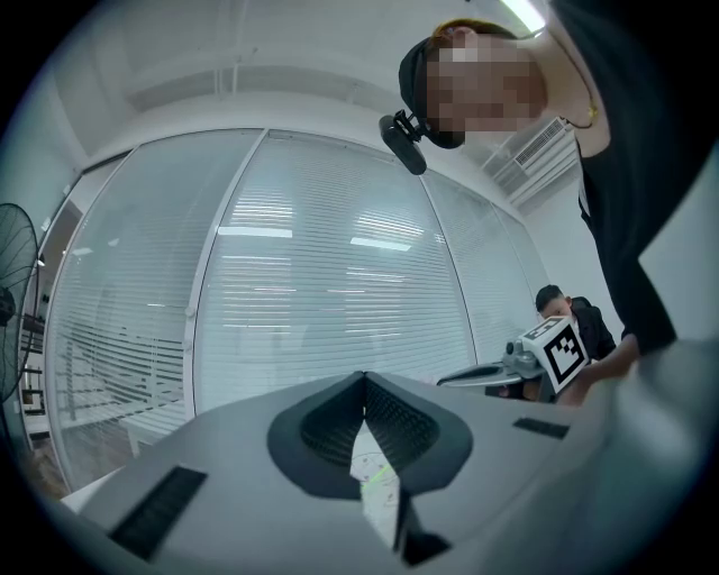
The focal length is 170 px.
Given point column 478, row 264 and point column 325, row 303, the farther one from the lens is point column 478, row 264.
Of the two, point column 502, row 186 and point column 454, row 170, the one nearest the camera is point column 454, row 170.
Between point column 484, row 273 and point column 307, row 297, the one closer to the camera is point column 307, row 297.
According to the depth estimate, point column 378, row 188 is 0.88 m from the camera.
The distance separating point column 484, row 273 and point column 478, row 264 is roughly 0.08 m.
